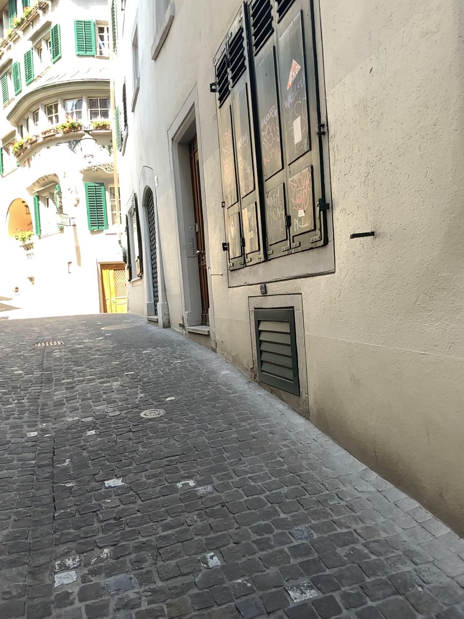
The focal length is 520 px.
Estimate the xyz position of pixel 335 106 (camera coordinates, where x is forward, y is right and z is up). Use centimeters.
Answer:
(278, 55, 108)

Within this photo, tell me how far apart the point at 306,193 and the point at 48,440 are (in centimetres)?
237

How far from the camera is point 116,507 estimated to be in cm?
256

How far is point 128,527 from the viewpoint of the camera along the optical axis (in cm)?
238

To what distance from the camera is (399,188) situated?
7.54ft

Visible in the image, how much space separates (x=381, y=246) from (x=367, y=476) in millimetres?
1192

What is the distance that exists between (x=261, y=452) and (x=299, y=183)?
1.69 m

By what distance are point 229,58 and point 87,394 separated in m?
3.20

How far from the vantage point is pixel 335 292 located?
2.99 metres

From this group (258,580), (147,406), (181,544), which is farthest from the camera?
(147,406)

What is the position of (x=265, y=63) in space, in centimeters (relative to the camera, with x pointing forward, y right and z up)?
(381, 24, 181)

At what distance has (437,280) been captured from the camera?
2125 millimetres

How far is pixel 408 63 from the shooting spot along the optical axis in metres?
2.16

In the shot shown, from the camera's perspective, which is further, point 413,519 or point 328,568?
point 413,519

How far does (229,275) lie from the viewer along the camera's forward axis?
4.98 metres

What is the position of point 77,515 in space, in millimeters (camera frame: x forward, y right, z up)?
(2520, -760, -1012)

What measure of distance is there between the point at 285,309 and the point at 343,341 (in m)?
0.90

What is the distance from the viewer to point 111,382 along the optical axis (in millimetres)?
4820

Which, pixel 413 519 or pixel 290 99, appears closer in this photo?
pixel 413 519

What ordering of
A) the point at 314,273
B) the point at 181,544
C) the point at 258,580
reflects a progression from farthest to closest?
the point at 314,273 > the point at 181,544 > the point at 258,580

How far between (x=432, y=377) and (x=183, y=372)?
305cm

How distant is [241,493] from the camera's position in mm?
2607

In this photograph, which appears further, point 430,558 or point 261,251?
point 261,251
